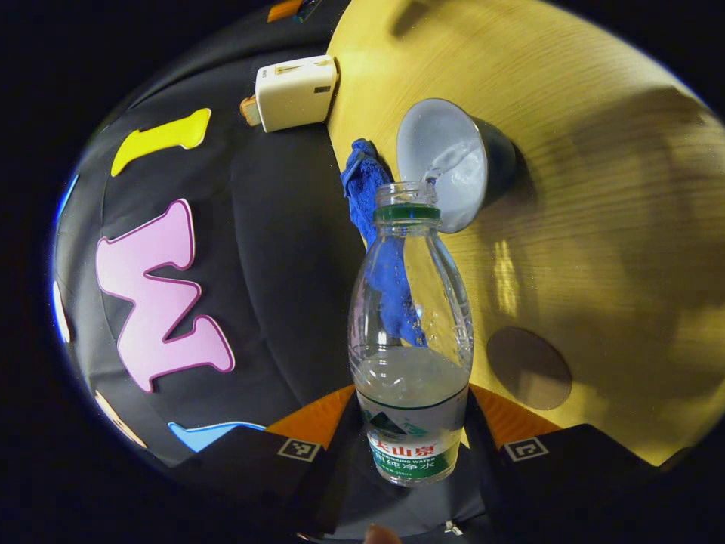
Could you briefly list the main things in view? Bottle, cup, blue cloth, toy toaster, colourful letters, round coaster, wooden table
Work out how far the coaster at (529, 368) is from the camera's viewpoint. 15.3 cm.
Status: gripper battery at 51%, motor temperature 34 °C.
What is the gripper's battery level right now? 51%
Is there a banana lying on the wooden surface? No, there isn't.
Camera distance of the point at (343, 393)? 11.6 cm.
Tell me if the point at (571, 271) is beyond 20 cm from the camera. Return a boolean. False
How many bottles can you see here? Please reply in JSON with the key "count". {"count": 1}
